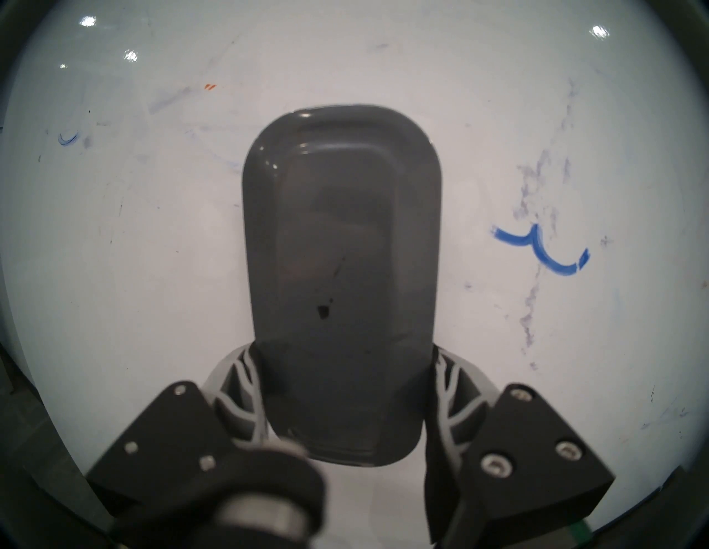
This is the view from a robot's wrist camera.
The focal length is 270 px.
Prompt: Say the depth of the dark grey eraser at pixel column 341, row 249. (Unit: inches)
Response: 3.0 inches

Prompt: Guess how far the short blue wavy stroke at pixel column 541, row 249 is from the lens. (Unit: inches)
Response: 3.5 inches

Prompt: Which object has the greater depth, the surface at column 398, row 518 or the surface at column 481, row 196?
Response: the surface at column 398, row 518

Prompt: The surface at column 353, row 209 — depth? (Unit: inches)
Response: 2.9 inches

